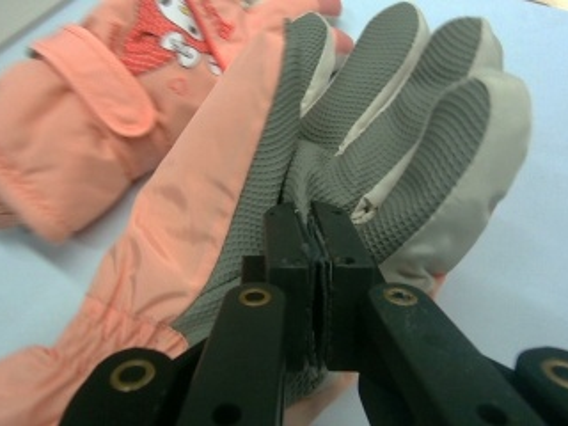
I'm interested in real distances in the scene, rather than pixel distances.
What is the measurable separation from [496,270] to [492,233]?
0.017 m

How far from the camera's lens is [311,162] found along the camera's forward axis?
122mm

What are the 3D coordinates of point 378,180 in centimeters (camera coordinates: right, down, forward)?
(2.5, -0.9, 10.5)

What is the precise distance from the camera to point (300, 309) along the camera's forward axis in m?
0.077

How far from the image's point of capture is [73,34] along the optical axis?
16.1 centimetres

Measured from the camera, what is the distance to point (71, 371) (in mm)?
129

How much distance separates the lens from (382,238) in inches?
3.71

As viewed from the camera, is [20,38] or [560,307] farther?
[20,38]

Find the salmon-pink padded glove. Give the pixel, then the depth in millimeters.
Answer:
(355, 134), 120 millimeters

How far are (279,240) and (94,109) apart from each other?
0.372 ft

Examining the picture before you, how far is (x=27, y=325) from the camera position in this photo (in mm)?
160

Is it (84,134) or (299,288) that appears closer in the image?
(299,288)

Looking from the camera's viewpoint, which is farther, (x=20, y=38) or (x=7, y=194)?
(x=20, y=38)

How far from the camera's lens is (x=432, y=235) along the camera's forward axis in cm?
9.0

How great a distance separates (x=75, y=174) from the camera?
0.502ft

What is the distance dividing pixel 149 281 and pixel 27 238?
3.74 inches

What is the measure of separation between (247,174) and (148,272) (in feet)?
0.163

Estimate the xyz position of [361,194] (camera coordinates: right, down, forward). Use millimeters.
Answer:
(21, -5, 107)
